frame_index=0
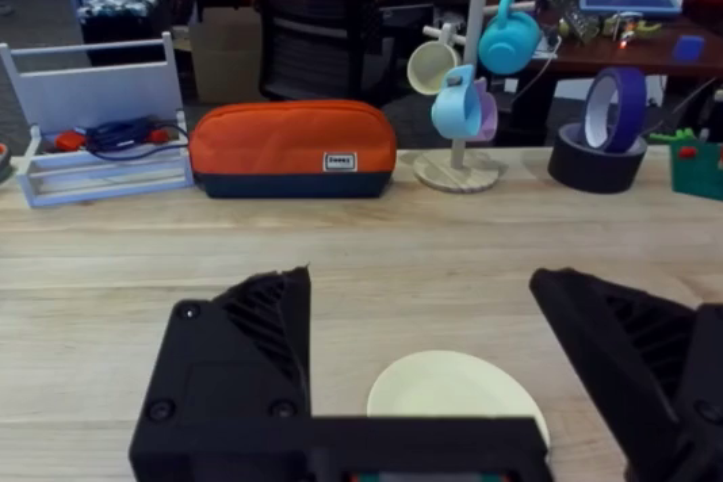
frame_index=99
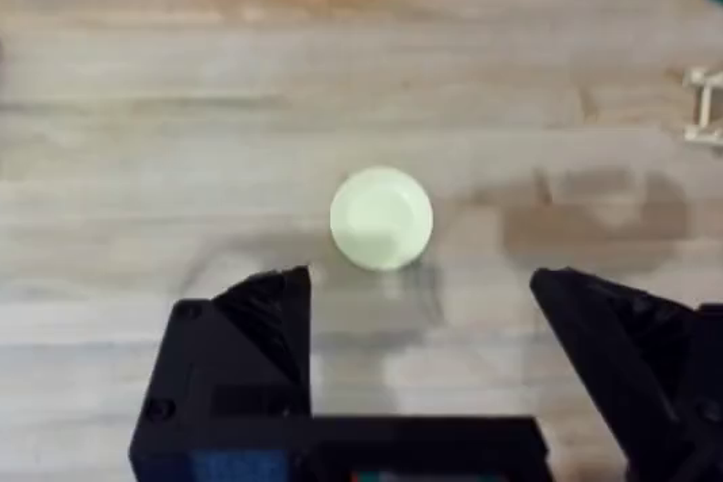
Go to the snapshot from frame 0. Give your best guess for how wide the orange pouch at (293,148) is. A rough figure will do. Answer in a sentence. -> It's about 4in across.
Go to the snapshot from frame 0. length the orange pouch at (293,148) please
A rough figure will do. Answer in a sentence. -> I'd put the orange pouch at (293,148) at 9in.
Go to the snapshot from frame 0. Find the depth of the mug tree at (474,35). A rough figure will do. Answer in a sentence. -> It's 20in away.
